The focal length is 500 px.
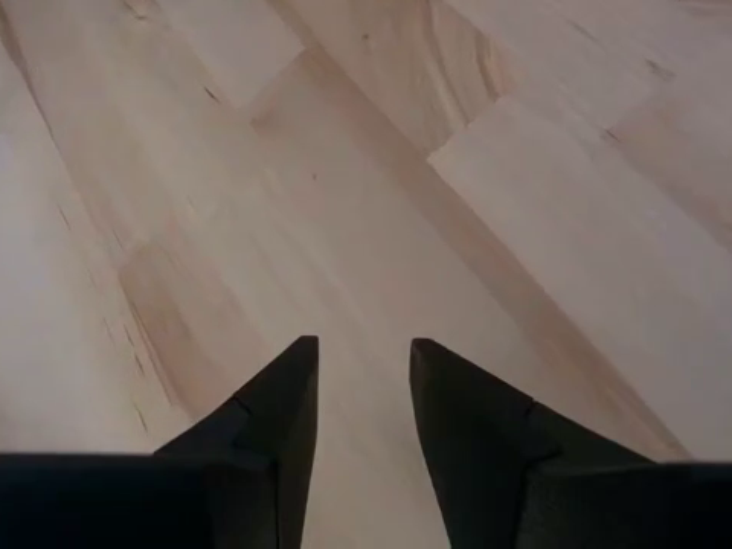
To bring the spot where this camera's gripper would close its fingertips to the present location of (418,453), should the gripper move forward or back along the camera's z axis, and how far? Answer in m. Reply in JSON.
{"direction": "forward", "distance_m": 0.057}

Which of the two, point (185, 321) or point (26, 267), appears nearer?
point (185, 321)

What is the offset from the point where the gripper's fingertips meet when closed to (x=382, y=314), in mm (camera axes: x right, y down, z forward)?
(4, -5, 71)

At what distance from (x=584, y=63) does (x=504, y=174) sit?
0.047 metres

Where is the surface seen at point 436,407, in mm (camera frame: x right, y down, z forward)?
(13, 24, 90)

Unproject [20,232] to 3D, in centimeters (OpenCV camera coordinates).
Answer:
(-18.7, -2.3, 25.2)

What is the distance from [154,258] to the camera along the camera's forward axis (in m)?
0.219

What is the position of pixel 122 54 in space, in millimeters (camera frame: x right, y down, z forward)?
(-130, -118, 254)

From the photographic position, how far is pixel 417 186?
7.34 inches

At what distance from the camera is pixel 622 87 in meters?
0.171

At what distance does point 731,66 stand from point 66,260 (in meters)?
0.281

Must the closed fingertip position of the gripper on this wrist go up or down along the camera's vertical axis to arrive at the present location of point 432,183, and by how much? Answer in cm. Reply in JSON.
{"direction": "up", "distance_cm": 5.4}

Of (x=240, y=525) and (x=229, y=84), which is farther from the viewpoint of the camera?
(x=229, y=84)

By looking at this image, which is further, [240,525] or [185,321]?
[185,321]

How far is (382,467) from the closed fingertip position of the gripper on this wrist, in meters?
0.075

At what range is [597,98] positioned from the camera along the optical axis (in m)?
0.173

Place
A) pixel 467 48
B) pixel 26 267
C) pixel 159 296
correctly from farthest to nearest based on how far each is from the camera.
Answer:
pixel 26 267, pixel 159 296, pixel 467 48

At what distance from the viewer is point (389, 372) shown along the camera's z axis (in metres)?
0.176

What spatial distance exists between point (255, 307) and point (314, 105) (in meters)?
0.088

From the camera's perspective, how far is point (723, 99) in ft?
0.528

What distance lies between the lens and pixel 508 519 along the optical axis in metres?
0.065

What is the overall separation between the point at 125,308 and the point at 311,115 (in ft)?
0.397

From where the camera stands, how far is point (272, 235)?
7.95 inches

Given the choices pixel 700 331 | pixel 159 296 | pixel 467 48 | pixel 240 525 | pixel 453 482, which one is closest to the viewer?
pixel 240 525

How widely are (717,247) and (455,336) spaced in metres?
0.081

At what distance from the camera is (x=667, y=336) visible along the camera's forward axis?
0.152m

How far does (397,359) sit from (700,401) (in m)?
0.089
